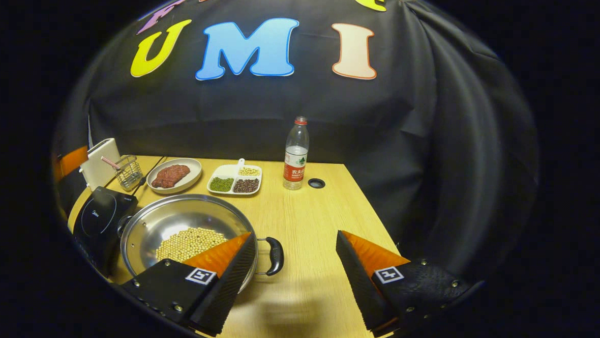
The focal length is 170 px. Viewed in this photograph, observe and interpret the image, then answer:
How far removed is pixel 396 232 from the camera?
65.7cm

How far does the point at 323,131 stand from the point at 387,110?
0.27 m

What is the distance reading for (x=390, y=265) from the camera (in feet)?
0.25

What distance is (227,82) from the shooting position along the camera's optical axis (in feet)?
1.44

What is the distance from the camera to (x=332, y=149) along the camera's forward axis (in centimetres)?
59.8

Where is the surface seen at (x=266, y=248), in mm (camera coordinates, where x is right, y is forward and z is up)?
(-64, 281, -176)

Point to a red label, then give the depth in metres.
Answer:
[294, 174], 0.440 metres

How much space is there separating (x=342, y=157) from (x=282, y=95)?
34.1 cm

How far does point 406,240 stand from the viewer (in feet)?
1.91

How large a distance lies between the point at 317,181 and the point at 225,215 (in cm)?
31.4

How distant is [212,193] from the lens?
41.4 centimetres

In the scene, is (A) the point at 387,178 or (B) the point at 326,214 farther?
(A) the point at 387,178

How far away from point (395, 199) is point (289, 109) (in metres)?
0.61

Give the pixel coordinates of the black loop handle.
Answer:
(274, 256)

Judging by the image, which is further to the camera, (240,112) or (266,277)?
(240,112)

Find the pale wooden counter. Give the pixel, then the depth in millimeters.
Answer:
[313,220], 363 millimeters

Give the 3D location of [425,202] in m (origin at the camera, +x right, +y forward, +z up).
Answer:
(0.525, 0.524, -0.158)

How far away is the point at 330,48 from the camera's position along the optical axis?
1.307 ft

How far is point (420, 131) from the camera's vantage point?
1.638 feet

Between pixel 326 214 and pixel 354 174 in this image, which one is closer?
pixel 326 214
